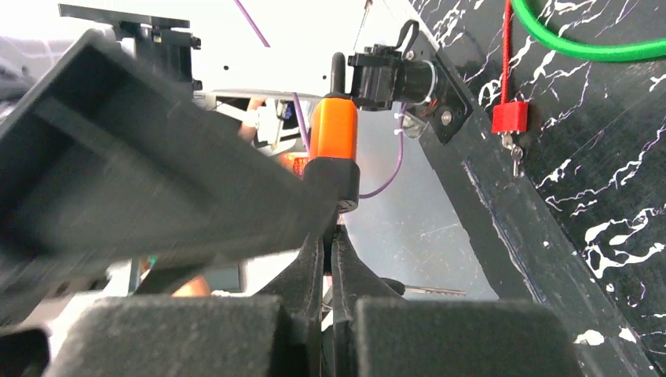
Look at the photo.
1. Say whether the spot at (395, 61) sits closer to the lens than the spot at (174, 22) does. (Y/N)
N
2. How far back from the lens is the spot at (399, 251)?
about 62.7cm
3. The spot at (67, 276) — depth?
about 9.0cm
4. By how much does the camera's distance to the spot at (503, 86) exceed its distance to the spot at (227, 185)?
about 28.2cm
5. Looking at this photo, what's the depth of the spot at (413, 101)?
about 50.5cm
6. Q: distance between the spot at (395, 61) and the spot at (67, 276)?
about 43.0cm
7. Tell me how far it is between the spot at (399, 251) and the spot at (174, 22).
about 49.0cm
